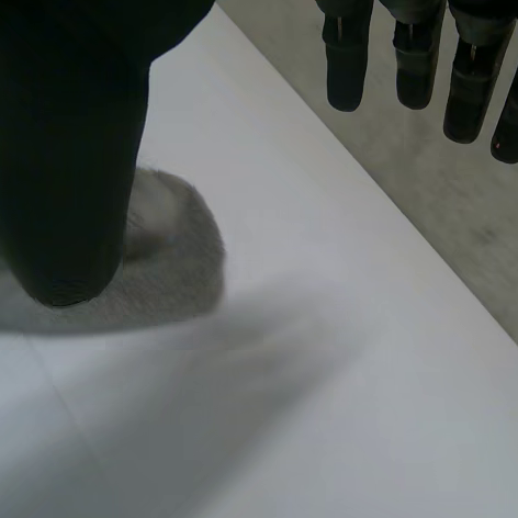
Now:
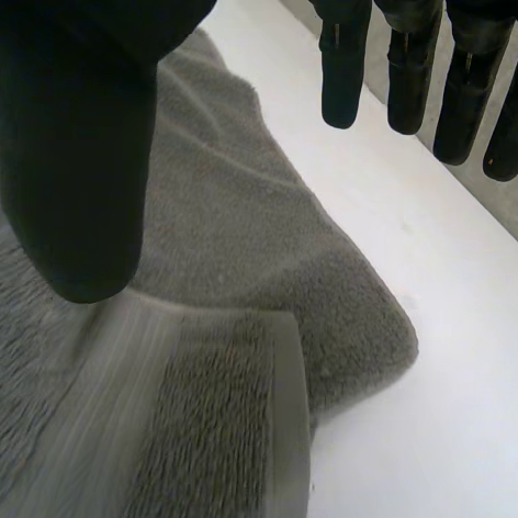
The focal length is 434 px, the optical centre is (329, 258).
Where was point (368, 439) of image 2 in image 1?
[257, 490]
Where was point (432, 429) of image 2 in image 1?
[334, 470]
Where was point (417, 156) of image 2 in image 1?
[342, 164]
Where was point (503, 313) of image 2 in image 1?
[419, 332]
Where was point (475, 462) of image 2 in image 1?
[380, 503]
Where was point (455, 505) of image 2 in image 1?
out of view
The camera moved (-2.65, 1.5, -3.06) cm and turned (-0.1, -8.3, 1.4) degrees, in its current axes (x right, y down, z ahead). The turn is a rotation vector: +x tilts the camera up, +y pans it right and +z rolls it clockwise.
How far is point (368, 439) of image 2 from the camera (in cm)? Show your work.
In image 1: (257, 490)
Lens distortion: small
Corrected for the turn = (257, 490) rotated by (0.1, 8.3, -1.4) degrees = (326, 487)
Parallax in y = 487 − 439 = 48 px
Pixels from centre = 487 − 258 = 229 px
Depth = (focal length × move down − pixels from centre × move ahead) / parallax = (434 × 1.5 − 229 × (-3.06)) / 48 = (651 − (-700.74)) / 48 = 1351.74 / 48 = 28.2 cm
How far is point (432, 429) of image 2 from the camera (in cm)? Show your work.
In image 1: (334, 470)
Lens distortion: small
Corrected for the turn = (334, 470) rotated by (0.1, 8.3, -1.4) degrees = (403, 471)
Parallax in y = 471 − 429 = 42 px
Pixels from centre = 471 − 258 = 213 px
Depth = (focal length × move down − pixels from centre × move ahead) / parallax = (434 × 1.5 − 213 × (-3.06)) / 42 = (651 − (-651.78)) / 42 = 1302.78 / 42 = 31.0 cm
